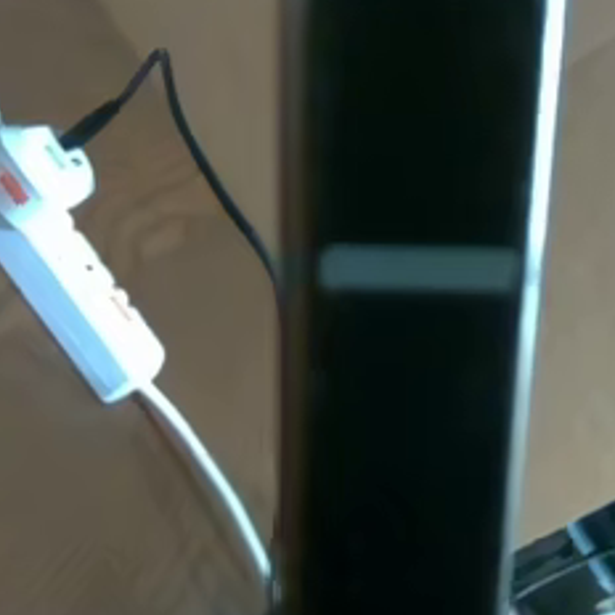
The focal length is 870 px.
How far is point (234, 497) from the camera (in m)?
0.52
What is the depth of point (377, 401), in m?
0.05
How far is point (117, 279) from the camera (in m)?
0.57
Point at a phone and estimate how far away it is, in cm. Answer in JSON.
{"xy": [414, 125], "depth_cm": 4.6}
